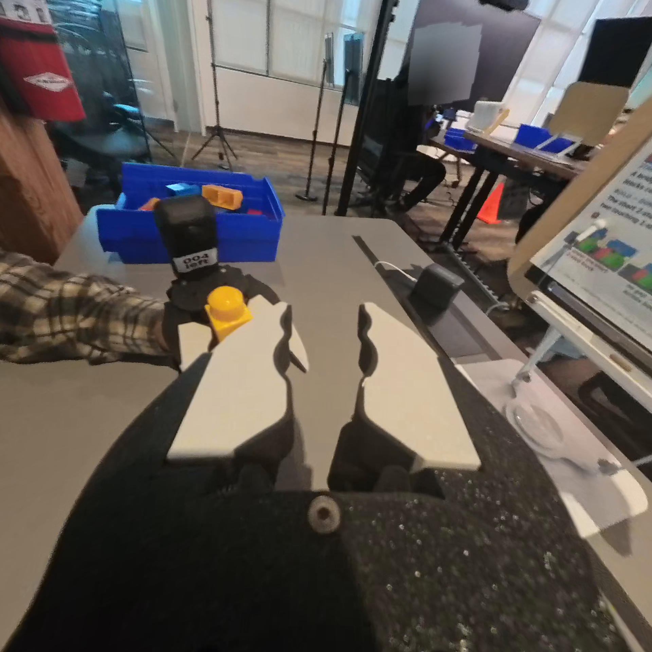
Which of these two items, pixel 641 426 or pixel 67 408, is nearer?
pixel 67 408

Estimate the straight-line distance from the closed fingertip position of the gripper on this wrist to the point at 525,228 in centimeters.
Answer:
272.5

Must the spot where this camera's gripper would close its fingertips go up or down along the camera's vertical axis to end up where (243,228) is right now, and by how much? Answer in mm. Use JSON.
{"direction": "up", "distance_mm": 163}

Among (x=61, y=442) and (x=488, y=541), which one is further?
(x=61, y=442)

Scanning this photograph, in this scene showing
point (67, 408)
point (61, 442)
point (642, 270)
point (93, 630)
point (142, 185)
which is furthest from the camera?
point (142, 185)

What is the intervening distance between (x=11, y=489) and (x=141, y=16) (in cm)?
498.3

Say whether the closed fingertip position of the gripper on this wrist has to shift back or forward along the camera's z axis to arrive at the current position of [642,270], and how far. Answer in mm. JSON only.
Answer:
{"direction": "forward", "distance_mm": 104}

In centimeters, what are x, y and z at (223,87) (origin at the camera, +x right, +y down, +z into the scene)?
(-145.5, -340.1, 389.9)

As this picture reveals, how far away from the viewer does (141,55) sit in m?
3.296

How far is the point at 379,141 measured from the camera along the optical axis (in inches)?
85.10

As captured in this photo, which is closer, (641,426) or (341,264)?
(341,264)

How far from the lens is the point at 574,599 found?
4.3cm

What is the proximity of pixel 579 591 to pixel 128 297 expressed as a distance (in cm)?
40.0

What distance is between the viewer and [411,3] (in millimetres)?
3839

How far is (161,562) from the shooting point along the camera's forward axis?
0.141 feet

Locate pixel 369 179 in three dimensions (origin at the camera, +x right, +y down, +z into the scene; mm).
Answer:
(371, -1245, 2324)

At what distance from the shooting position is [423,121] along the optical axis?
1.976 m

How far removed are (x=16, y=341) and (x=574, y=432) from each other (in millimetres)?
710

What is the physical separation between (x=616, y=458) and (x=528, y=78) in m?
7.255

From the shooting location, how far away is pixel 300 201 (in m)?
2.809

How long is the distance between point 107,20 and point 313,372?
397.4 cm

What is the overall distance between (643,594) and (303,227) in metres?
0.764

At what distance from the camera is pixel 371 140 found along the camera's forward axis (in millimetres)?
2265

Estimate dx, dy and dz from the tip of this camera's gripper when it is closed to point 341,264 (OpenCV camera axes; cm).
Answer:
(3.3, -12.8, 46.2)

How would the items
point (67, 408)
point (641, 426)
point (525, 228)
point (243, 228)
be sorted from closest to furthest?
1. point (67, 408)
2. point (243, 228)
3. point (641, 426)
4. point (525, 228)

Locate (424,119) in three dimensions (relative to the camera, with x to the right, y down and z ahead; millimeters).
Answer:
(710, -1492, 1975)

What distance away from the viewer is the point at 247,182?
0.620m
